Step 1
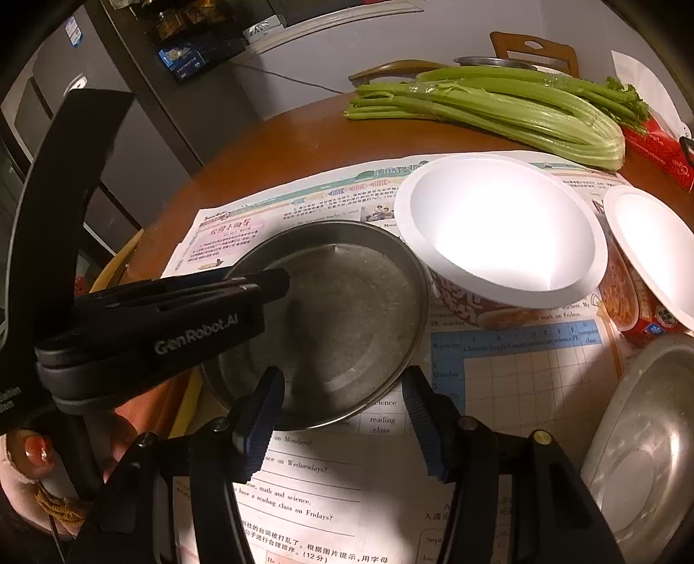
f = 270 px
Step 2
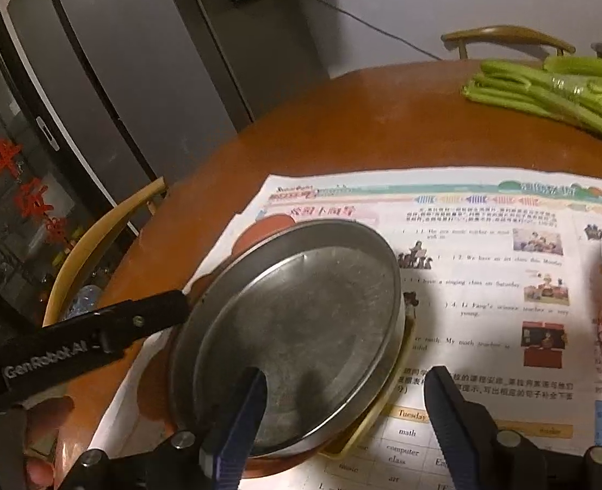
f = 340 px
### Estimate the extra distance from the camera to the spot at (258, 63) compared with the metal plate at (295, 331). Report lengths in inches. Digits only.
29.5

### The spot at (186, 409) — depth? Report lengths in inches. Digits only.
5.8

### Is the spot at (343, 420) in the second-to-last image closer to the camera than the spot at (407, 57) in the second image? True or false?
true

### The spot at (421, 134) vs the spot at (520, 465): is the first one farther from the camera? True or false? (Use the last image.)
true

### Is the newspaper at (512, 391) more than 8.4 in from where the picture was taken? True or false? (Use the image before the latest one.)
false

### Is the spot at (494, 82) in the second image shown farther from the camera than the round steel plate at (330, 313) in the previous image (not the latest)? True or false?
true

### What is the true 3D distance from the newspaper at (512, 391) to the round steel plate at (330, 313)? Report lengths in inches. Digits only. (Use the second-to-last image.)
4.3

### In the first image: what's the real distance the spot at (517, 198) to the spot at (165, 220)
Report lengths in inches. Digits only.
19.7

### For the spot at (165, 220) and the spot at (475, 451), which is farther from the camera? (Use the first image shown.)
spot at (165, 220)

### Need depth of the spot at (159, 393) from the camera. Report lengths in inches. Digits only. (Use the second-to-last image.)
4.8

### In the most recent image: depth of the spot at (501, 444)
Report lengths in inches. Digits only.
2.4

